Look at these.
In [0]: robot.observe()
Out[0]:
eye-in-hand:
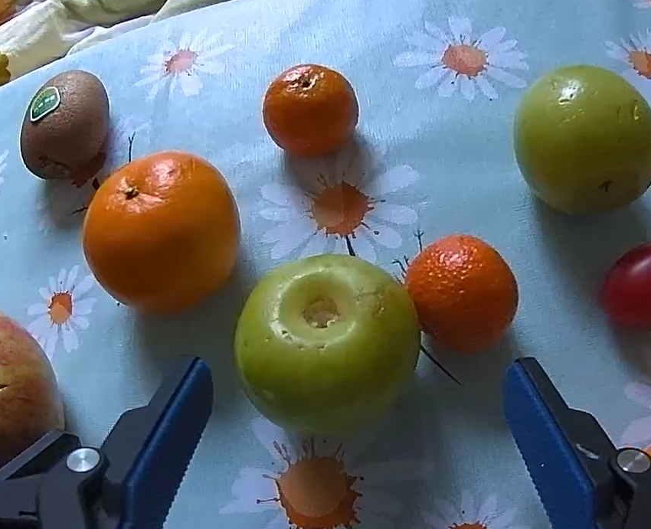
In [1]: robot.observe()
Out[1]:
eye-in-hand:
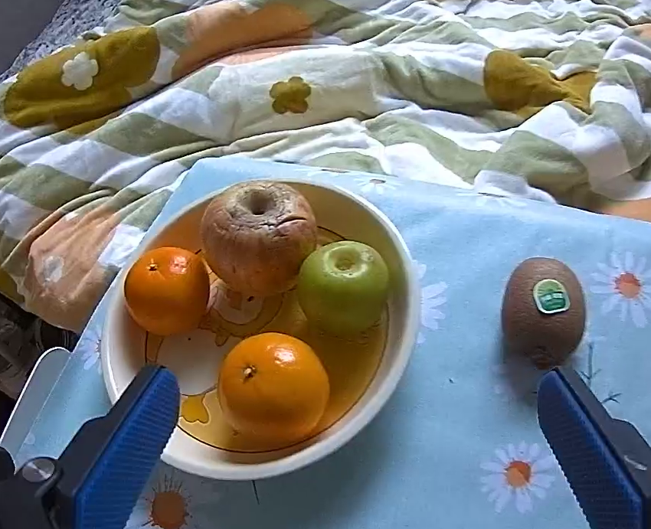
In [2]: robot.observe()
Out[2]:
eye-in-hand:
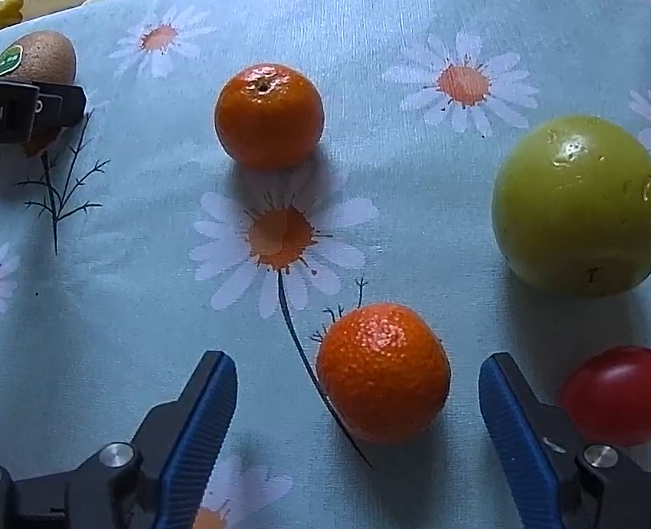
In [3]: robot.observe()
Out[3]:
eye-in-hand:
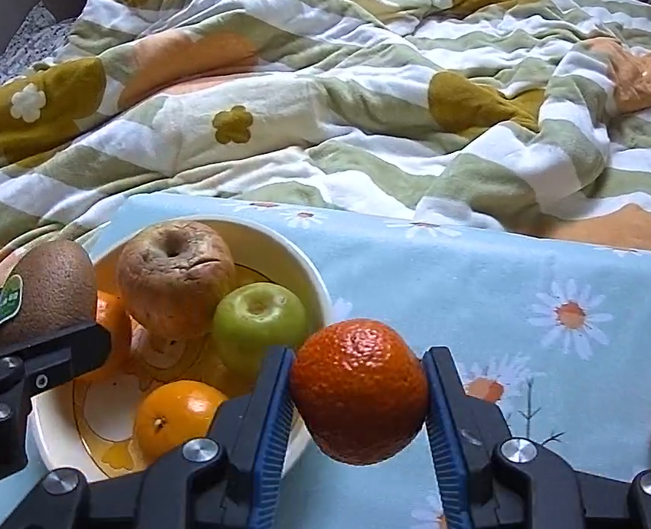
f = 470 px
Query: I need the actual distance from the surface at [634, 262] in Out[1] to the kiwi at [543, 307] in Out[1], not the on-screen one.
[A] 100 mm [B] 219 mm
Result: [A]
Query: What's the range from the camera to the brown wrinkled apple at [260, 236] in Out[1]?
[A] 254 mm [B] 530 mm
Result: [A]
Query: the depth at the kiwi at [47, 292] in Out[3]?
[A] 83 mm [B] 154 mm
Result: [B]
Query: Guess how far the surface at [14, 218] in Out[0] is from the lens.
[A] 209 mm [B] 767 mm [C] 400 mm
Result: [A]
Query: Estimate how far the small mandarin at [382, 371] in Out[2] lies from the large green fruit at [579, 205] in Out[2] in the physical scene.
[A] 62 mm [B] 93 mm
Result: [A]
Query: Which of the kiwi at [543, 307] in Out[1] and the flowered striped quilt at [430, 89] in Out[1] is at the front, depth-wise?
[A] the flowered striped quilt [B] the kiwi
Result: [B]
